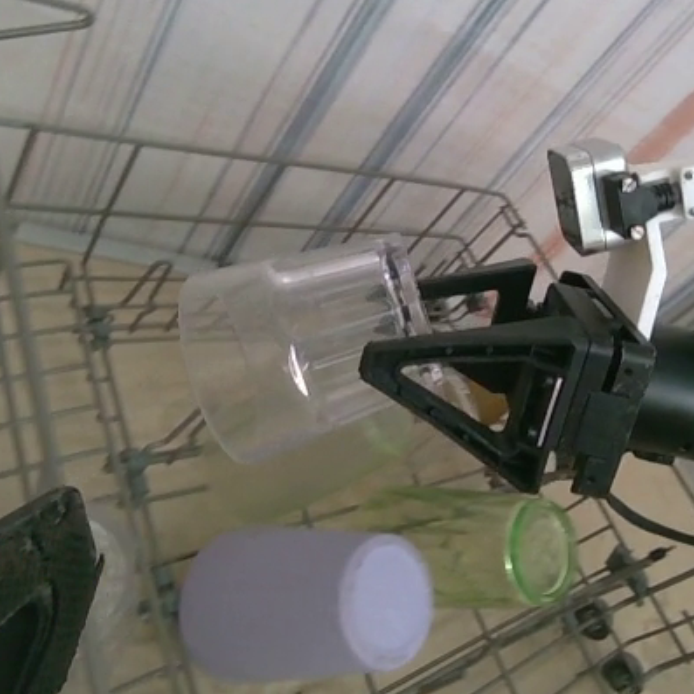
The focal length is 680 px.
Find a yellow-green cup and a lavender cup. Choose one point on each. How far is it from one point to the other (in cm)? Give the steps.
Yellow-green cup: at (493, 549), depth ≈ 39.3 cm
Lavender cup: at (301, 609), depth ≈ 32.0 cm
Offset in the image plane ≈ 10.0 cm
Depth offset = 39.3 − 32.0 = 7.3 cm
Distance = √(offset in the image plane² + depth offset²) = √(10.0² + 7.3²) = 12.4 cm
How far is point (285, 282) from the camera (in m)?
0.27
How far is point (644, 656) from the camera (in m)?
0.62
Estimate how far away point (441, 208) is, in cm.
69.1
